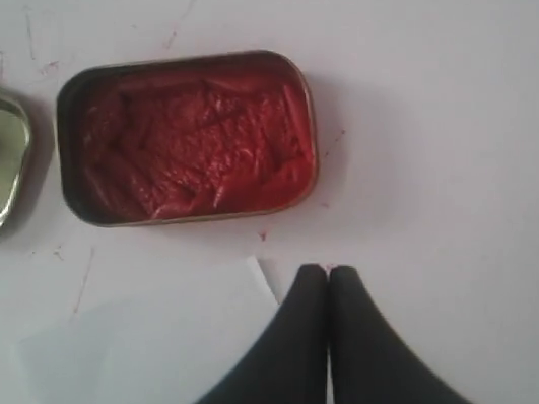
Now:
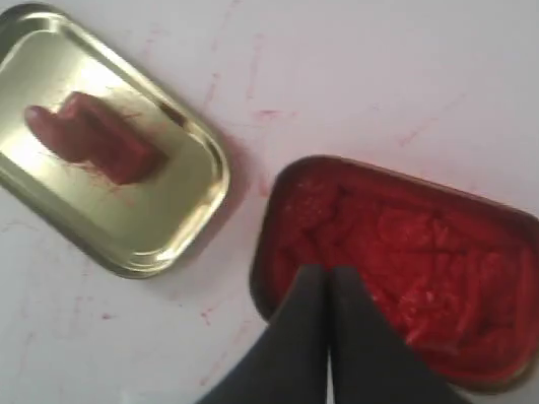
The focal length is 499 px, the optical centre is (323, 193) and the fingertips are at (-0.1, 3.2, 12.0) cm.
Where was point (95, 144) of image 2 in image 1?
out of view
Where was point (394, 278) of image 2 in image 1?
[197, 156]
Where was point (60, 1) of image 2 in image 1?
out of view
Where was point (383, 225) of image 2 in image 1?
[171, 115]
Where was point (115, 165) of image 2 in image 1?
out of view
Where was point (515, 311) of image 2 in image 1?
[297, 140]
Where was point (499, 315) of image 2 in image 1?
[288, 149]
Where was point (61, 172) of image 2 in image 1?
out of view
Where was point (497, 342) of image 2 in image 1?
[291, 171]
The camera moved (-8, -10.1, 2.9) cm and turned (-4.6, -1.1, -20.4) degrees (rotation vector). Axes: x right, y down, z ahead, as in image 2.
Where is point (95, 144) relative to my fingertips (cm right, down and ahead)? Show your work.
Same point in image 1: out of view, so can't triangulate
Estimated depth ≈ 23.6 cm
Right of the camera ≈ -10.6 cm
Down from the camera ≈ -2.3 cm
From the fingertips = (right, down, depth) − fingertips = (-10.6, -2.3, 23.6) − (-0.1, 3.2, 12.0) = (-10.5, -5.5, 11.6) cm
Would closing now pinch that exact spot? no
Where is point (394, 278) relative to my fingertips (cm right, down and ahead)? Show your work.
Same point in image 1: (197, 156)
Lens distortion: small
Without the rotation = (197, 156) rotated by (4.6, 1.1, 20.4) degrees = (233, 76)
Parallax in y = 76 − 278 = -202 px
Pixels from centre = 76 − 193 = -117 px
Depth = (focal length × move down − pixels from centre × move ahead) / parallax = (499 × (-10.1) − (-117) × 2.9) / (-202) = (-5039.9 − (-339.3)) / (-202) = -4700.6 / (-202) = 23.3 cm
Right of the camera = (x − centre x) × depth / focal length = (394 − 323) × 23.3 / 499 = 3.3 cm
Down from the camera = (y − centre y) × depth / focal length = (278 − 193) × 23.3 / 499 = 4.0 cm
From the fingertips = (right, down, depth) − fingertips = (3.3, 4.0, 23.3) − (-0.1, 3.2, 12.0) = (3.4, 0.8, 11.3) cm
Would closing now pinch that exact spot? no
